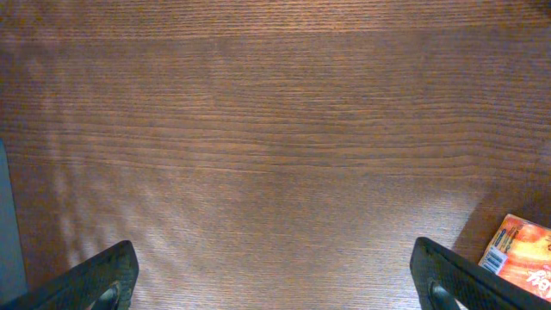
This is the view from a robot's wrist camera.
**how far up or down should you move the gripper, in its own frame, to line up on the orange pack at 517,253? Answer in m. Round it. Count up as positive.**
-0.07

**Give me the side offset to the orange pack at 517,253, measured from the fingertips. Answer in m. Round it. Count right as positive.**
0.17

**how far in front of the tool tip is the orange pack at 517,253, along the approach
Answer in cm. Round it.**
7

